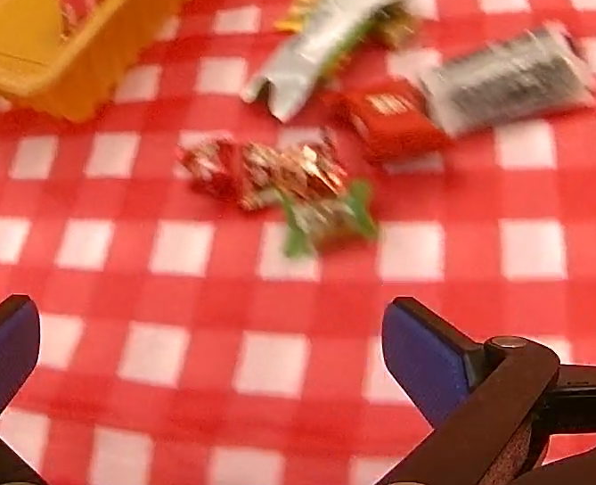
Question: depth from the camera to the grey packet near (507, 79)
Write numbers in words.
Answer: Thirty centimetres.

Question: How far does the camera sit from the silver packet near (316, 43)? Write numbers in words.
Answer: Thirty-four centimetres.

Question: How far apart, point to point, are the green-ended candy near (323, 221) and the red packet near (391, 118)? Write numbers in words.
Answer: Six centimetres.

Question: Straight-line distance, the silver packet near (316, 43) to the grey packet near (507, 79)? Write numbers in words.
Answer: Ten centimetres.

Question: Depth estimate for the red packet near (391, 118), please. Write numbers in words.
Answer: Thirty centimetres.

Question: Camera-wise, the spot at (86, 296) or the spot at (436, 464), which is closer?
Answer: The spot at (436, 464).

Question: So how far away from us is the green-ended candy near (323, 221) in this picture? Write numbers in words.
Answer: Twenty-nine centimetres.

